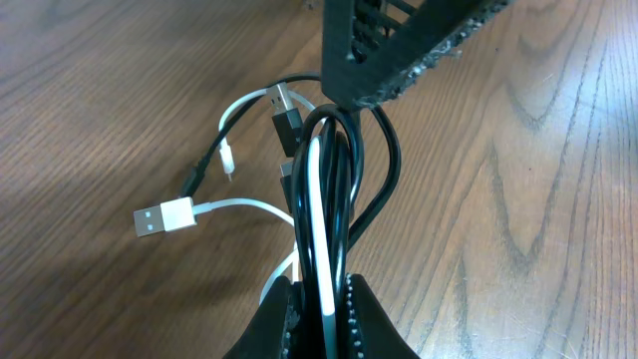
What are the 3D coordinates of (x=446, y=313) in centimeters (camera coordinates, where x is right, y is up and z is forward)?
(8.7, -9.3, 22.5)

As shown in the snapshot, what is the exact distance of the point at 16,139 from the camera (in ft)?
0.836

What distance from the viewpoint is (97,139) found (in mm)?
261

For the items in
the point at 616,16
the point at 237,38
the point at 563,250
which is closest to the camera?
the point at 563,250

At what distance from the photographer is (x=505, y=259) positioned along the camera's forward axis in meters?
0.246

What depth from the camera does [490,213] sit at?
26.3 centimetres

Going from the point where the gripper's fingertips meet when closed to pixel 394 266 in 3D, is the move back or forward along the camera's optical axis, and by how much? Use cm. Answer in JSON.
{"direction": "forward", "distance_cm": 14.1}

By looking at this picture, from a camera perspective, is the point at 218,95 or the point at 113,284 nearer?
the point at 113,284

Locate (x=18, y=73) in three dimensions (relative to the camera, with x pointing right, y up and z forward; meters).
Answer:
(-0.267, 0.094, 0.283)

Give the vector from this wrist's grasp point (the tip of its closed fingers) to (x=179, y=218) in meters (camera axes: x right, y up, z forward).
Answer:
(-0.064, 0.016, 0.054)

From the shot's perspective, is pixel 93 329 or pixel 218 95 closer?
pixel 93 329

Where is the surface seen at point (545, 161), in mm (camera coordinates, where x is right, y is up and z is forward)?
(205, 17, 292)

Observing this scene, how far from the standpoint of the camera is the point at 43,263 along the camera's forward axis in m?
0.215

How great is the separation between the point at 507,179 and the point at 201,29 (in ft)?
1.070

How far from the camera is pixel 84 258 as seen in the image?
219 millimetres

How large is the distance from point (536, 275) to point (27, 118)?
424 mm

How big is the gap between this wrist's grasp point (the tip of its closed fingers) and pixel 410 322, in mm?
153

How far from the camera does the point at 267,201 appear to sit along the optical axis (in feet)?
0.821

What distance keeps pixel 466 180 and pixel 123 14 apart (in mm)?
371

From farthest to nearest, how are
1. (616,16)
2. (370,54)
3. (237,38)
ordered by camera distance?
(616,16) → (237,38) → (370,54)

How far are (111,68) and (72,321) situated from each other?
0.711 ft

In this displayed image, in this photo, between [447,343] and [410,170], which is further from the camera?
[410,170]

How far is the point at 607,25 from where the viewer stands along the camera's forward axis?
0.393 m

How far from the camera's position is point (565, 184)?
28.2cm

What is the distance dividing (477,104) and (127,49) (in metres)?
0.342

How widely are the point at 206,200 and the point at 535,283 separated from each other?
0.255m

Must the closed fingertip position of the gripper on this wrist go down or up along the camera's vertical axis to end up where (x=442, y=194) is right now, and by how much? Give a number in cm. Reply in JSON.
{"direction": "up", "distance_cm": 2.1}
